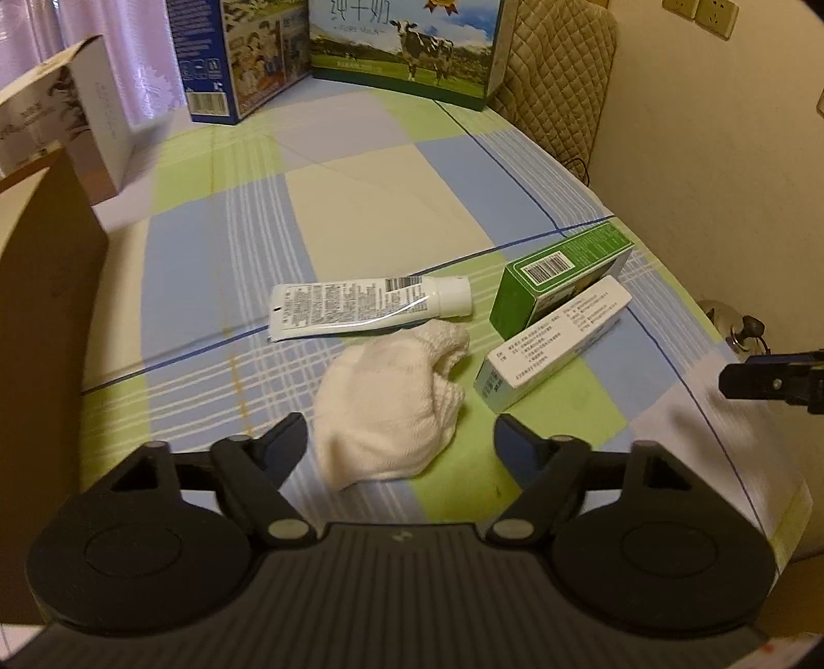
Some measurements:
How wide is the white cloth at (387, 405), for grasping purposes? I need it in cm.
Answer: ~8.2 cm
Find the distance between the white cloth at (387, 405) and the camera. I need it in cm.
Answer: ~18.1 cm
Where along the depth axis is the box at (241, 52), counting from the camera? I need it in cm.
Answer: ~34.8 cm
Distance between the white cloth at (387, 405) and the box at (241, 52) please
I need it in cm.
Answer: ~44.8 cm
